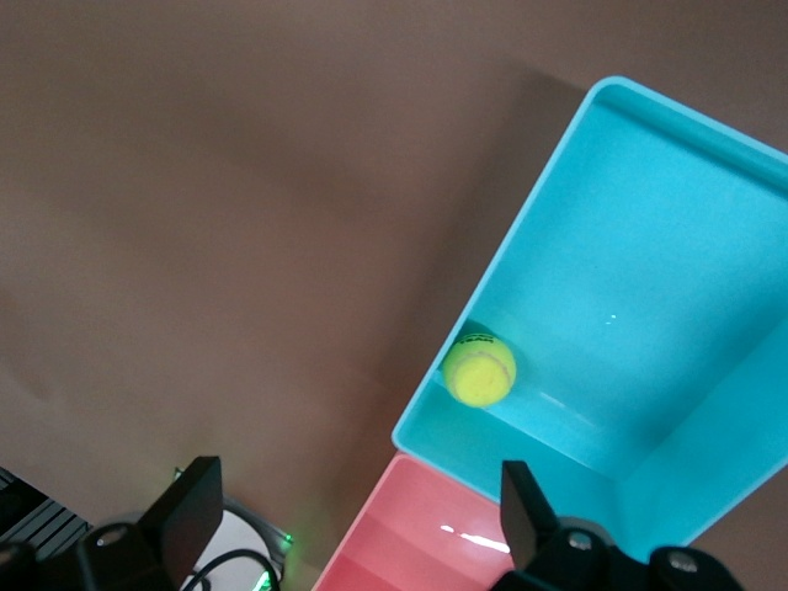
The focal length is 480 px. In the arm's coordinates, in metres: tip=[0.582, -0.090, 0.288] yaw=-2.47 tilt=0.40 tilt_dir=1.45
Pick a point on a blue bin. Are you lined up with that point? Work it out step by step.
Blue bin: at (633, 288)
Going straight down, the gripper lands at: (475, 242)
Offset right in the picture ≈ 0.136 m
Offset up in the picture ≈ -0.031 m
Picture right, in the arm's axes = (cos(yaw), sin(yaw)) = (cos(-2.47), sin(-2.47)) = (-0.783, -0.622)
Picture up, in the arm's axes = (-sin(yaw), cos(yaw)) = (0.622, -0.783)
Move = offset right · picture right + offset up · picture up = 0.136 · (-0.783, -0.622) + (-0.031) · (0.622, -0.783) = (-0.126, -0.060) m
New position = tip + move = (0.582, -0.090) + (-0.126, -0.060) = (0.456, -0.150) m
Distance to move = √((-0.126)² + (-0.060)²) = 0.140 m
Lined up (within 0.02 m)? 0.140 ≥ 0.02, so no
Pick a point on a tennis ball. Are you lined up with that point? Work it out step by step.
Tennis ball: at (480, 368)
Going straight down, the gripper lands at: (475, 242)
Offset right in the picture ≈ 0.015 m
Offset up in the picture ≈ -0.098 m
Picture right, in the arm's axes = (cos(yaw), sin(yaw)) = (cos(-2.47), sin(-2.47)) = (-0.783, -0.622)
Picture up, in the arm's axes = (-sin(yaw), cos(yaw)) = (0.622, -0.783)
Move = offset right · picture right + offset up · picture up = 0.015 · (-0.783, -0.622) + (-0.098) · (0.622, -0.783) = (-0.073, 0.067) m
New position = tip + move = (0.582, -0.090) + (-0.073, 0.067) = (0.509, -0.023) m
Distance to move = √((-0.073)² + 0.067²) = 0.099 m
Lined up (within 0.02 m)? 0.099 ≥ 0.02, so no
